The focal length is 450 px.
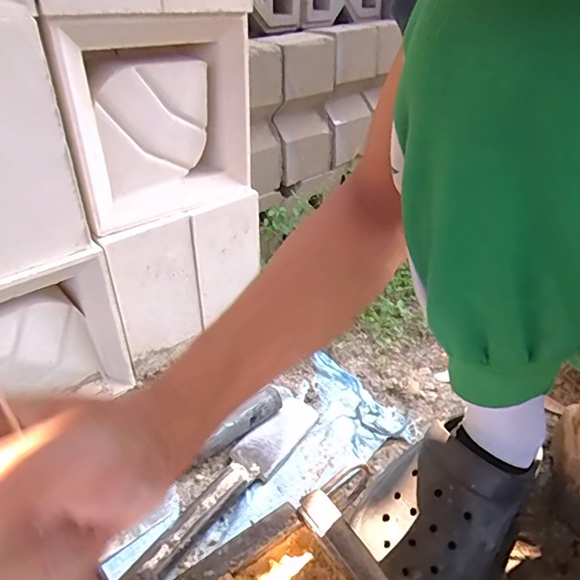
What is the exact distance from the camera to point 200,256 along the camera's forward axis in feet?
1.857

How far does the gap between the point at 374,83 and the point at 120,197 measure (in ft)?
1.626

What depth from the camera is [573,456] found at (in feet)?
1.509

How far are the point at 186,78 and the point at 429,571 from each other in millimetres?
508

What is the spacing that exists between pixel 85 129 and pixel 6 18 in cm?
10.6

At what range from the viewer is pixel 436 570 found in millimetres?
359

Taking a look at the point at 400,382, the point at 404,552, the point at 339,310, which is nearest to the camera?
the point at 339,310

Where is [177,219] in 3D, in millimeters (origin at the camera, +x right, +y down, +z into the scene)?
(-127, -81, 511)

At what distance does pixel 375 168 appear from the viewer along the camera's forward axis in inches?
12.20

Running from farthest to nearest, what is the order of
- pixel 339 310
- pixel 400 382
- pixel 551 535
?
pixel 400 382 → pixel 551 535 → pixel 339 310

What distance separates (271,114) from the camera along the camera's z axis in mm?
646

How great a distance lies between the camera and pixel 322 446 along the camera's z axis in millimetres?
527

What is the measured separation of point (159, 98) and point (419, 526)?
47.6 centimetres

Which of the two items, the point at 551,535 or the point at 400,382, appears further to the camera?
the point at 400,382

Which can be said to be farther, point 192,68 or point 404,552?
point 192,68

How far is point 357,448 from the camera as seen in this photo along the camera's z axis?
1.710 ft

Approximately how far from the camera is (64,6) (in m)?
0.362

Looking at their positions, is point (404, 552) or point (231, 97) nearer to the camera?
point (404, 552)

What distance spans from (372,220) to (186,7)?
0.943ft

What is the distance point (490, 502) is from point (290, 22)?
689 mm

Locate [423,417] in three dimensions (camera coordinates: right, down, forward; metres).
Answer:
(0.170, 0.162, 0.571)

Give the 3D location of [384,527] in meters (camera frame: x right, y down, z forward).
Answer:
(0.082, 0.204, 0.391)

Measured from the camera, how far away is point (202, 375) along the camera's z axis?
22.9 cm
